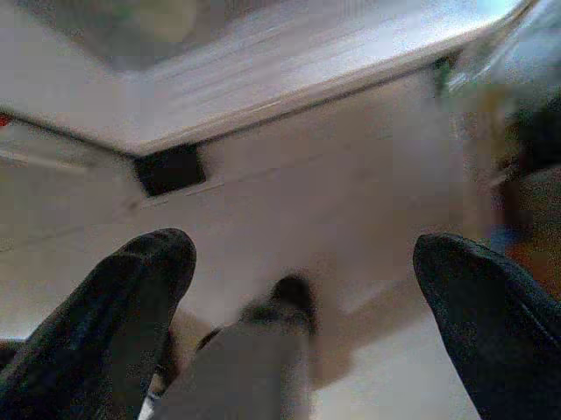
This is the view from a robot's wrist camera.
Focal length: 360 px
### Give me the range from the camera to the spot at (155, 328).
8.0 cm

### Need depth of the spot at (167, 192) from the camera.
65.6 cm

### What distance is the spot at (500, 101) from the camera at?
55.1 cm

### Tell me the distance between the camera and the spot at (474, 172).
56.8 cm

### What's the z-distance of the spot at (414, 95) from the camera?
57.8 cm

### Where along the depth axis is the spot at (258, 133), counting from the camera?
62.3 cm

### What's the depth to the spot at (128, 147)?
60.7 cm

